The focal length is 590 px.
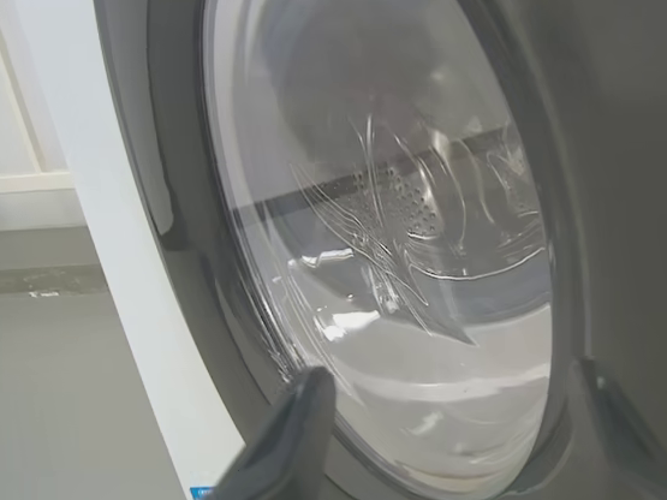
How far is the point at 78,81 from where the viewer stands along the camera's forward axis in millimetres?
462

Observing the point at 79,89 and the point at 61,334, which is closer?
the point at 79,89

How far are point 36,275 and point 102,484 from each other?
62.9 cm

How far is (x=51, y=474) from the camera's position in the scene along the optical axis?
0.883 metres

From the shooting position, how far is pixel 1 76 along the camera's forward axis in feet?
4.172

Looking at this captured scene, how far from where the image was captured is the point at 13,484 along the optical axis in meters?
0.873

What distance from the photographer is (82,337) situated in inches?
47.54

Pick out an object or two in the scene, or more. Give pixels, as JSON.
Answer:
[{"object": "washing machine door", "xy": [661, 215]}]

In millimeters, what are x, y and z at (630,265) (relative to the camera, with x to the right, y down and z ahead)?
(62, 3, 117)

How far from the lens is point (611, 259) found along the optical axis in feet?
0.402

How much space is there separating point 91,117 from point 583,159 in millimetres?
420

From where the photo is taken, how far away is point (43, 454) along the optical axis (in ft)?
3.032

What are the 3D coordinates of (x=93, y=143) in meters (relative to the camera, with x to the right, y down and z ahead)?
(-0.170, -0.076, 0.481)

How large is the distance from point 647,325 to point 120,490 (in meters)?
0.843

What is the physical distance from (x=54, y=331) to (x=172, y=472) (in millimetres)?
533

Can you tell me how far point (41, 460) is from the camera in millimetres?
910
